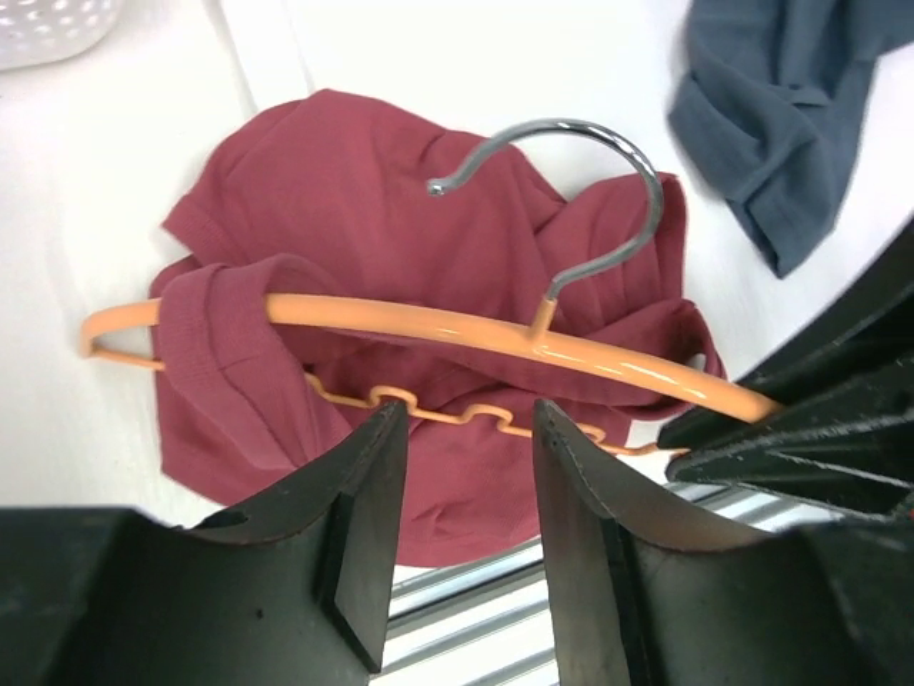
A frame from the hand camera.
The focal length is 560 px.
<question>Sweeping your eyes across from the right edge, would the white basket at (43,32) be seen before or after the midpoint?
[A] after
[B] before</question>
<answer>A</answer>
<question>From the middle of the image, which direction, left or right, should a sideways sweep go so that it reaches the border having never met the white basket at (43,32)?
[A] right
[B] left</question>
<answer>A</answer>
